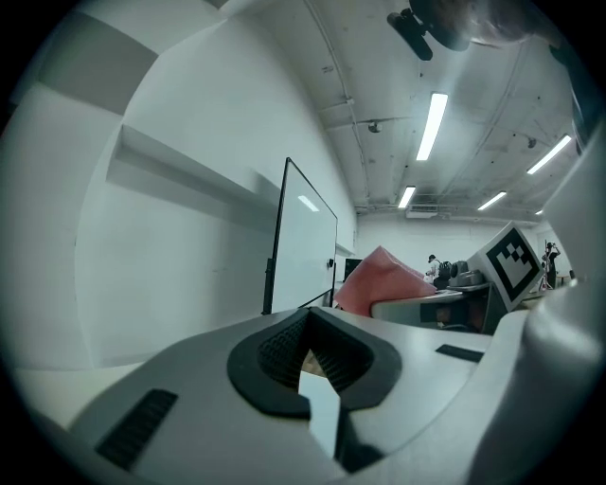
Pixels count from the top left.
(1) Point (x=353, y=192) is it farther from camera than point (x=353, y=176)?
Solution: Yes.
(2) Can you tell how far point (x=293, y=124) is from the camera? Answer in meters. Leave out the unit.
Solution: 1.06
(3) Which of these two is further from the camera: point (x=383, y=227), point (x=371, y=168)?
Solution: point (x=383, y=227)
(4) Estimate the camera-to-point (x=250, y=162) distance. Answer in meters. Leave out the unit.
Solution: 0.67
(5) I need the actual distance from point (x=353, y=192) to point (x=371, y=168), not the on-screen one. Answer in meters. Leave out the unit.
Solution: 0.97
